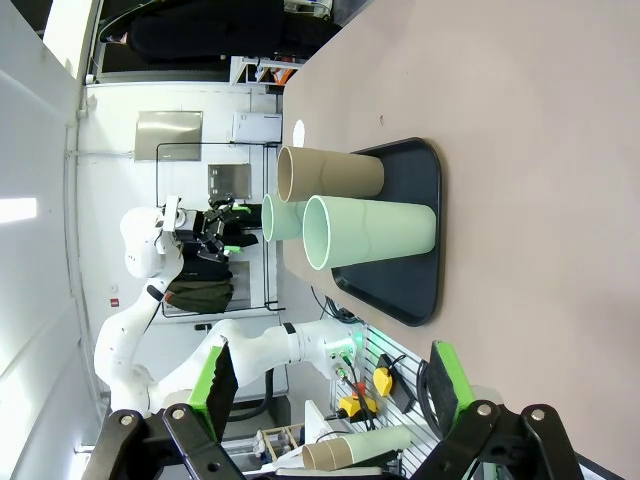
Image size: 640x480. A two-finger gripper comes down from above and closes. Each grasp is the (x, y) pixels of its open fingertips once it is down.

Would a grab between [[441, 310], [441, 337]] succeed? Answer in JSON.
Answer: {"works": false, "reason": "misses"}

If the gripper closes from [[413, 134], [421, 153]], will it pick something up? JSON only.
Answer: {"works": false, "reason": "off_balance"}

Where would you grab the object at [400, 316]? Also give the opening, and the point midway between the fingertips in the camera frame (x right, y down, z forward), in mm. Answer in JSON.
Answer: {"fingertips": [[416, 156], [417, 131]], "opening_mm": 35, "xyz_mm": [130, -149, 476]}

